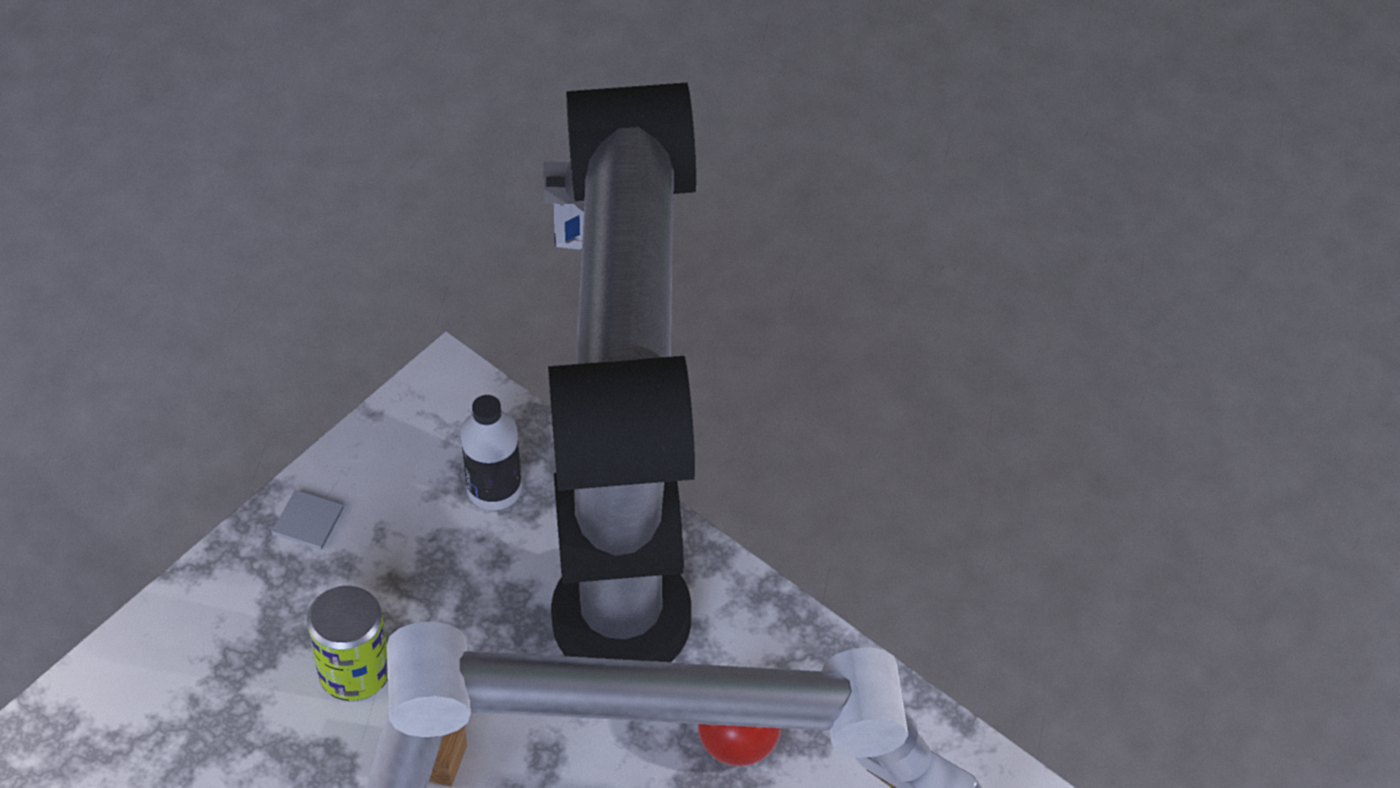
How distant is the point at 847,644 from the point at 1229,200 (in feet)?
4.997

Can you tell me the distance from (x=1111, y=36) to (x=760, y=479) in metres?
0.999

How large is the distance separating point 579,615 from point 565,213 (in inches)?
17.04

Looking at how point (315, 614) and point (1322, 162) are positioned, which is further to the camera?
point (1322, 162)

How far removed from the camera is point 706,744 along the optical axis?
281.8 cm

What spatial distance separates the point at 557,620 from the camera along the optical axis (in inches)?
114.63

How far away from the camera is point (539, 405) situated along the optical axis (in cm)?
311.6

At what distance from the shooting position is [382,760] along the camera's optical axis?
2478 millimetres

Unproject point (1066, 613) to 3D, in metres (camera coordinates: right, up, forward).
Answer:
(0.486, -0.291, 3.786)

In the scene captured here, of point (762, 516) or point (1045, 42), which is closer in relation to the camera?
point (762, 516)

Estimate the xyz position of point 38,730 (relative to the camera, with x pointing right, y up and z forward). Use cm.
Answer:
(-66.6, -33.9, 287.4)

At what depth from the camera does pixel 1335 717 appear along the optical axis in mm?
3694

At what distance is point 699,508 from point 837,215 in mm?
558

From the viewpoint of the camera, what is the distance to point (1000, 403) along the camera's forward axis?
3991mm

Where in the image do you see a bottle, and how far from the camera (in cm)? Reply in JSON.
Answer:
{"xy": [491, 455], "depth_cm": 295.4}

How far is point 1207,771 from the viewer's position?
3.646 m

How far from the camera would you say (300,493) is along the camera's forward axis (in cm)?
303.8

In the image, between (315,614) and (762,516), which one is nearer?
(315,614)
